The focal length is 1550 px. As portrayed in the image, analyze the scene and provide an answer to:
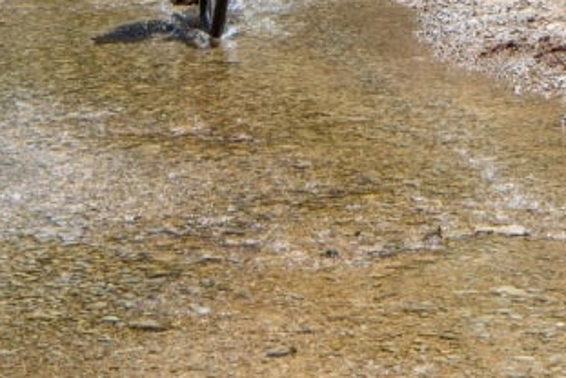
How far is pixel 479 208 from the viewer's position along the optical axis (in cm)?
618

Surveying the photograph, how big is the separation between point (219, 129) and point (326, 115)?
563 millimetres

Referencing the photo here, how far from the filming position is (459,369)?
474cm

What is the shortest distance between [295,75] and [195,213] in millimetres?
2308

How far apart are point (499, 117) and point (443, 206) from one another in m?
1.40

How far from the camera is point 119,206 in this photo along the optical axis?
6.34m

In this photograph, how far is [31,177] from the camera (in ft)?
22.1

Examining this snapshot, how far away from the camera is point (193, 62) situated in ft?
28.7

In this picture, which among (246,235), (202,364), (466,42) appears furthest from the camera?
(466,42)

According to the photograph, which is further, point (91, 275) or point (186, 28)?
point (186, 28)

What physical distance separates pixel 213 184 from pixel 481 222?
1.22 meters

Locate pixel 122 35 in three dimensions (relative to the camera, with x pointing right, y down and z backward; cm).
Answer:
(-99, -95, -950)

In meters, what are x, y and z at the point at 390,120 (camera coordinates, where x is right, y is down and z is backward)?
(0.52, -0.33, -7.47)

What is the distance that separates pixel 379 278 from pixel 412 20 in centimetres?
447

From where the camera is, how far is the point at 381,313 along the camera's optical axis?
5184 mm

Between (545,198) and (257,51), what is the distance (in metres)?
3.07

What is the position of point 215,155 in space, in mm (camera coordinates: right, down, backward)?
(-305, -152, -6989)

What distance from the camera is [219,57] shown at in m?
8.86

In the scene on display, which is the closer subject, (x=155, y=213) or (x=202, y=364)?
(x=202, y=364)

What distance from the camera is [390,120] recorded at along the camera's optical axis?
7.47 metres

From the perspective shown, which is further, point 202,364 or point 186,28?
point 186,28

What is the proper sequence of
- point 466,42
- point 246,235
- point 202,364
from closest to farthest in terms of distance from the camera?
point 202,364
point 246,235
point 466,42

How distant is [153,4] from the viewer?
1043 centimetres
